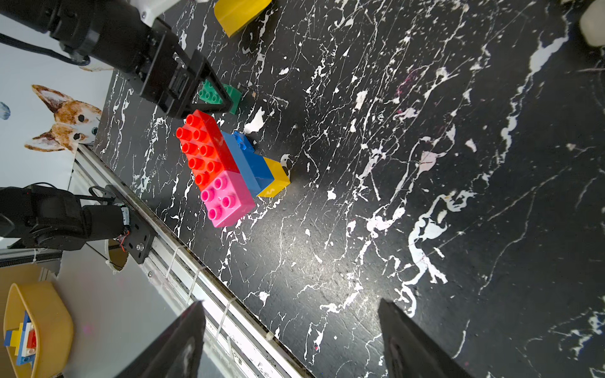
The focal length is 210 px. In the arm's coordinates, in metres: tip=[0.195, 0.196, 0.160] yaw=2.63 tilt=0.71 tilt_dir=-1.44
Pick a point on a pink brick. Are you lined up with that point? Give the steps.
Pink brick: pixel (227, 198)
Spot straight below the gripper: (359, 253)
Offset right in the image ≈ -0.078 m
Offset up in the image ≈ 0.050 m
Image right, in the arm's axes = (cos(yaw), sin(yaw)) = (cos(2.63), sin(2.63)) = (-0.872, 0.490)
Image up, in the arm's axes = (-sin(yaw), cos(yaw)) = (-0.490, -0.872)
Move = offset right · image right + offset up · image up = -0.078 · (-0.872, 0.490) + 0.050 · (-0.490, -0.872) = (0.044, -0.082) m
Target = tip + move = (0.195, 0.196) + (0.044, -0.082) = (0.239, 0.114) m
Distance to move = √(0.044² + (-0.082)²) = 0.093 m
Lined up (within 0.02 m)? 0.093 ≥ 0.02, so no
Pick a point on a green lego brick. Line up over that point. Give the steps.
Green lego brick: pixel (209, 95)
Spot straight below the gripper: (359, 253)
Offset right in the image ≈ -0.159 m
Offset up in the image ≈ 0.170 m
Image right, in the arm's axes = (cos(yaw), sin(yaw)) = (cos(2.63), sin(2.63)) = (-0.872, 0.490)
Image up, in the arm's axes = (-sin(yaw), cos(yaw)) = (-0.490, -0.872)
Move = offset right · image right + offset up · image up = -0.159 · (-0.872, 0.490) + 0.170 · (-0.490, -0.872) = (0.055, -0.226) m
Target = tip + move = (0.195, 0.196) + (0.055, -0.226) = (0.250, -0.030) m
Distance to move = √(0.055² + (-0.226)²) = 0.233 m
Lined up already (within 0.02 m)? 0.233 ≥ 0.02, so no
